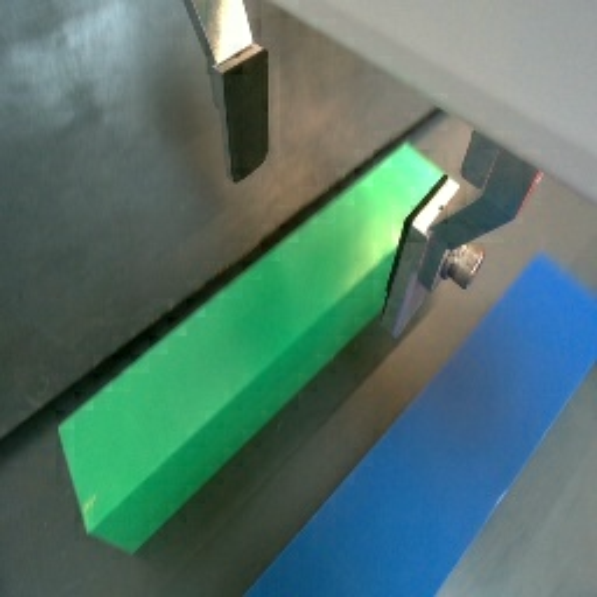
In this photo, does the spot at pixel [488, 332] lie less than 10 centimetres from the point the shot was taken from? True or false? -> False.
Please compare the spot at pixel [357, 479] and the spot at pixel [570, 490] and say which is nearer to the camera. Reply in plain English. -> Of the spot at pixel [357, 479] and the spot at pixel [570, 490], the one in front from the camera's view is the spot at pixel [357, 479].
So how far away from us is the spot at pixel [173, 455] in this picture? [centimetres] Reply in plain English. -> The distance between the lens and the spot at pixel [173, 455] is 14 centimetres.
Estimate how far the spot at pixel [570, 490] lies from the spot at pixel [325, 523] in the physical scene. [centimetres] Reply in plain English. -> The direct distance between the spot at pixel [325, 523] and the spot at pixel [570, 490] works out to 11 centimetres.
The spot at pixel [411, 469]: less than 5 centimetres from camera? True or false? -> False.
